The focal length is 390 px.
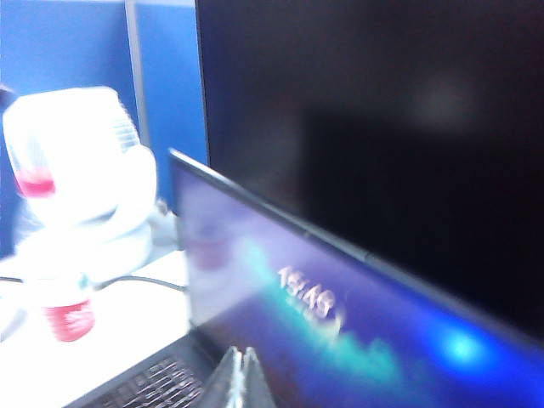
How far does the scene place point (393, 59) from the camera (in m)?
0.305

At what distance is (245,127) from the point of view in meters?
0.459

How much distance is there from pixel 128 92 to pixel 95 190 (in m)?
0.333

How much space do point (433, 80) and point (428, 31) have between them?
0.113 feet

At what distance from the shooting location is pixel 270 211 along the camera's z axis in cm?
27.9

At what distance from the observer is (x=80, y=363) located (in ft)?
1.455

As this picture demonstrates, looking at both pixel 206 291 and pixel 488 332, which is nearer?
pixel 488 332

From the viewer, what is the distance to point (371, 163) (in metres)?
0.360

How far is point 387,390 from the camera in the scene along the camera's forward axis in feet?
0.819

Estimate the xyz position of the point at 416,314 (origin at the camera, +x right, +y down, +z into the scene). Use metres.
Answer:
(0.076, 0.061, 0.213)

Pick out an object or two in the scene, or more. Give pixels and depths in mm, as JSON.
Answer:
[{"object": "keyboard", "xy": [157, 382], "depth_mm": 418}]

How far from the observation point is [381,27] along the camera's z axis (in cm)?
30.0

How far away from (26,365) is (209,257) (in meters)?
0.267

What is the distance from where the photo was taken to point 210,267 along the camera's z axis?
1.233ft

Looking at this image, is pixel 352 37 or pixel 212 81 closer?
pixel 352 37

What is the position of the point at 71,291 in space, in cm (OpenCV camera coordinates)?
(-21.9, 9.4, 41.4)

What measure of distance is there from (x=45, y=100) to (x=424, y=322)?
610 millimetres

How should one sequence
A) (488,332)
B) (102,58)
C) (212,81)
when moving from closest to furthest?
(488,332) < (212,81) < (102,58)
